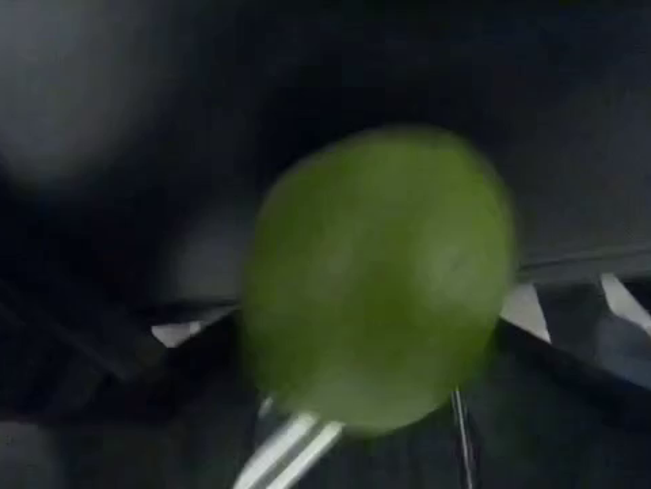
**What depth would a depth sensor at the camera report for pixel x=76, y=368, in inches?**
4.4

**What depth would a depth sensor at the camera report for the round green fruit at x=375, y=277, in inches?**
2.9

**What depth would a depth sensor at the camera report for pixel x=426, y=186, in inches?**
2.9

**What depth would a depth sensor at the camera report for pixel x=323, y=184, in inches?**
3.0

